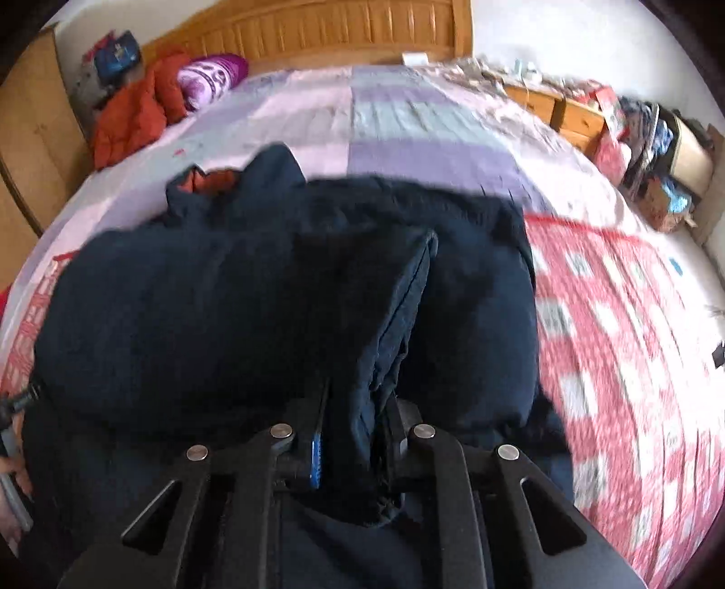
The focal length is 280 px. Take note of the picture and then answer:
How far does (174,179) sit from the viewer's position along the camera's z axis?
310 millimetres

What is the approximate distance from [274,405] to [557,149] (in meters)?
0.754

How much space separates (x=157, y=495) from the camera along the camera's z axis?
0.142ft

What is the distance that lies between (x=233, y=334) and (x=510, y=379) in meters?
0.144

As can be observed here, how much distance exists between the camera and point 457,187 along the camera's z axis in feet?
1.086

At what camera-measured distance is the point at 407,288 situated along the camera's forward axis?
116 mm

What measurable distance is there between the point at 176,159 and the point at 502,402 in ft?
2.578

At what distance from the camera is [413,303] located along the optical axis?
0.388ft

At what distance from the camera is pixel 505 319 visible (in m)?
0.128

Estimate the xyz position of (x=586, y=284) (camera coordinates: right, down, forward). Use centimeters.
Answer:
(26.1, -2.4, 23.1)

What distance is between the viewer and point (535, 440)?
126 mm

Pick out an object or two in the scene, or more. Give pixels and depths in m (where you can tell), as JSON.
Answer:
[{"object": "dark navy padded jacket", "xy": [254, 308]}, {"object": "wooden nightstand", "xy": [562, 108]}, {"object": "orange-red quilted garment", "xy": [132, 113]}, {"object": "purple-and-white pillow", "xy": [212, 79]}, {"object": "wooden headboard", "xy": [344, 32]}, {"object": "lilac-and-grey patchwork bedspread", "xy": [408, 118], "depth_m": 0.503}]

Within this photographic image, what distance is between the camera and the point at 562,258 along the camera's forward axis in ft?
0.837

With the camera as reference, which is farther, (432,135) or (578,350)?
(432,135)

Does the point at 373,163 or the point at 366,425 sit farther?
the point at 373,163

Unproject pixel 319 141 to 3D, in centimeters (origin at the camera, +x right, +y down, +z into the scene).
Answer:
(-6.3, -30.4, 44.9)

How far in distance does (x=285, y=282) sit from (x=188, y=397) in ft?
0.289

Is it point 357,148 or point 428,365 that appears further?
point 357,148
